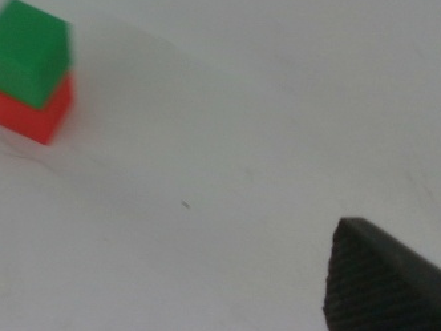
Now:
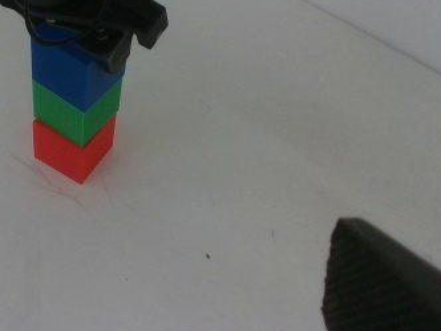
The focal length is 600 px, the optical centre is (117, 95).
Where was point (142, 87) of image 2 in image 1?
[102, 32]
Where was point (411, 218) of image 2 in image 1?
[388, 138]
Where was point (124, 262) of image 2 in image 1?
[100, 222]
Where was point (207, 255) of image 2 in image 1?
[185, 203]
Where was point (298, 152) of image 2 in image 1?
[269, 82]
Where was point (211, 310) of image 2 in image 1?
[193, 259]
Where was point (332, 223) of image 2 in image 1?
[309, 154]
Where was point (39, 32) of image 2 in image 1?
moved
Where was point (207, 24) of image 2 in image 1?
out of view
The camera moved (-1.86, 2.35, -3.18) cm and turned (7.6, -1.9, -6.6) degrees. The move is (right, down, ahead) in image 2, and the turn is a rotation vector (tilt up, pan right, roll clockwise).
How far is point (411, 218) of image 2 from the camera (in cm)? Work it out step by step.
Match in image 1: (388, 138)
Lens distortion: small
Corrected for the turn = (388, 138) rotated by (-7.6, 1.9, 6.6) degrees = (407, 254)
Disparity in y = 254 - 218 = 36 px
Pixels from centre = 254 - 95 = 159 px
Depth = (focal length * move down - pixels from centre * move ahead) / disparity = (600 * 2.35 - 159 * (-3.18)) / 36 = (1410 - (-505.62)) / 36 = 1915.62 / 36 = 53.2 cm
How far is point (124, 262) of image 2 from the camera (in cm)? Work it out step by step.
Match in image 1: (100, 222)
Lens distortion: small
Corrected for the turn = (100, 222) rotated by (-7.6, 1.9, 6.6) degrees = (100, 306)
Disparity in y = 306 - 262 = 44 px
Pixels from centre = 306 - 95 = 211 px
Depth = (focal length * move down - pixels from centre * move ahead) / disparity = (600 * 2.35 - 211 * (-3.18)) / 44 = (1410 - (-670.98)) / 44 = 2080.98 / 44 = 47.3 cm
